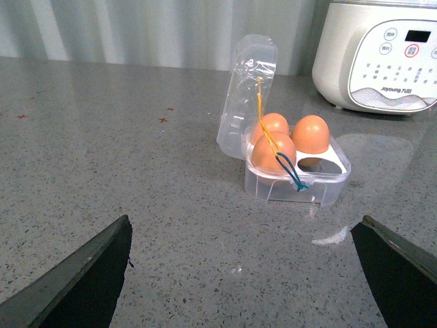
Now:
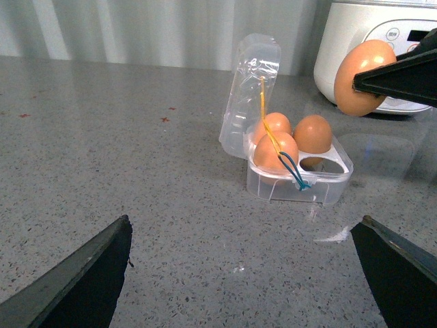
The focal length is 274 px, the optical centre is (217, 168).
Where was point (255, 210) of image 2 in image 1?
[252, 211]
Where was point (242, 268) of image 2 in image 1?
[239, 269]
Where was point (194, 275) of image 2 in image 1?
[192, 276]
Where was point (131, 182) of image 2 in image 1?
[129, 183]
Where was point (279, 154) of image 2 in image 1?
[277, 154]
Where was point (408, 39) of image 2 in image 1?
[406, 39]
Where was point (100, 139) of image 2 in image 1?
[98, 139]
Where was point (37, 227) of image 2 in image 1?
[35, 229]
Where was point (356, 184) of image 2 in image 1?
[354, 185]
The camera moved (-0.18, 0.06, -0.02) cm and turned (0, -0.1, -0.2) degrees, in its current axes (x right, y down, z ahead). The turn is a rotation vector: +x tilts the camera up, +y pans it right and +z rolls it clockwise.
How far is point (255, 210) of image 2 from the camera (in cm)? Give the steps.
In image 1: (252, 211)
Lens distortion: small
Corrected for the turn = (252, 211) rotated by (0, 0.1, 0.2) degrees = (252, 211)
Disparity in x = 252 − 255 = -3 px, too small to triangulate
Depth by eye ≈ 25.4 cm
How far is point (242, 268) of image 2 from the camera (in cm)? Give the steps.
In image 1: (239, 269)
Lens distortion: small
Corrected for the turn = (239, 269) rotated by (0, 0.1, 0.2) degrees = (239, 269)
Disparity in x = 239 − 242 = -3 px, too small to triangulate
Depth by eye ≈ 20.0 cm
